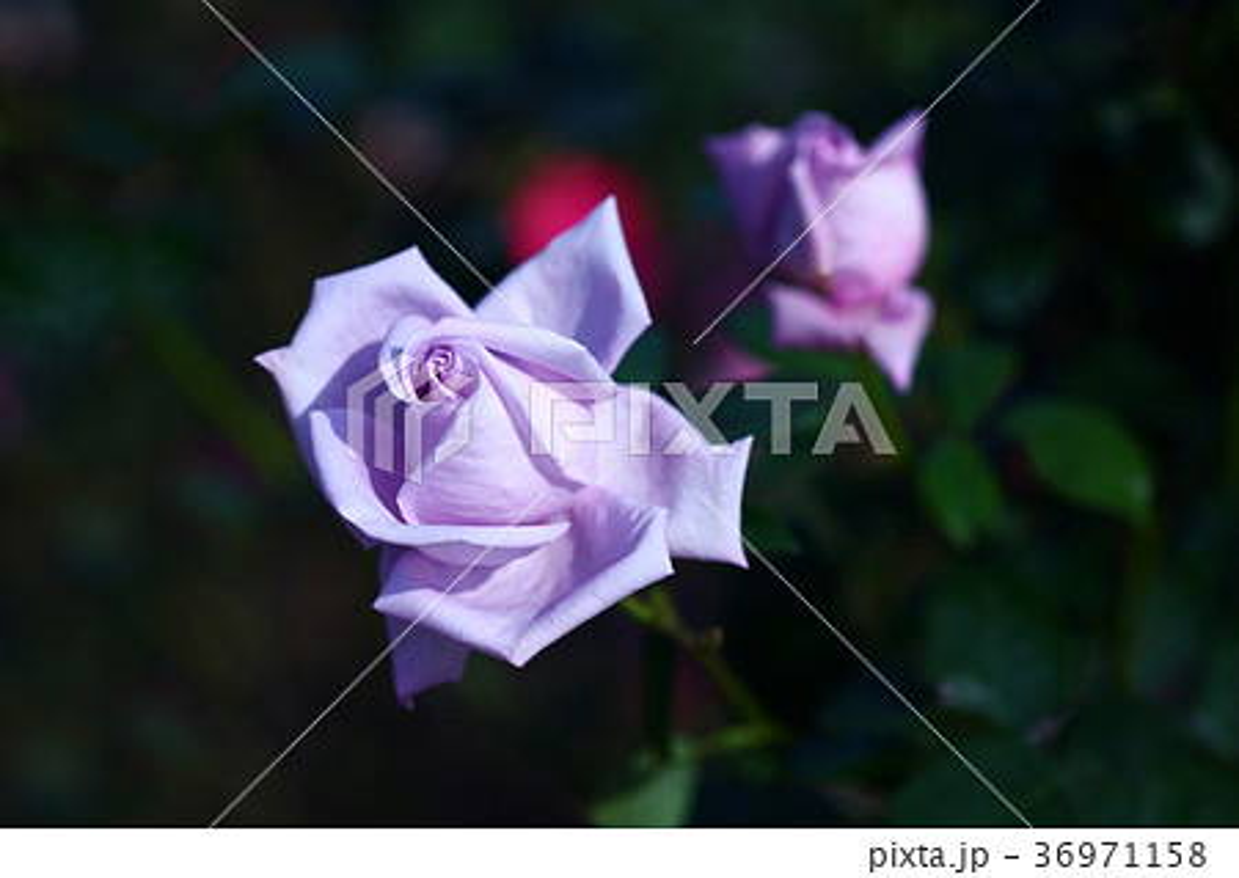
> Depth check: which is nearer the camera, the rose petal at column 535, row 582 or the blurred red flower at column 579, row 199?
the rose petal
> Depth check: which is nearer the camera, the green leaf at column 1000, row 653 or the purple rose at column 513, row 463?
the purple rose
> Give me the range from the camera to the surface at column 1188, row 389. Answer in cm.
59.1 centimetres
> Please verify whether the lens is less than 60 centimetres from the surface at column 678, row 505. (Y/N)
Y
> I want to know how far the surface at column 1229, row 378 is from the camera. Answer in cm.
59.1 centimetres
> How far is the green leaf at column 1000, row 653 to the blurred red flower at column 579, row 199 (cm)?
39.9 centimetres
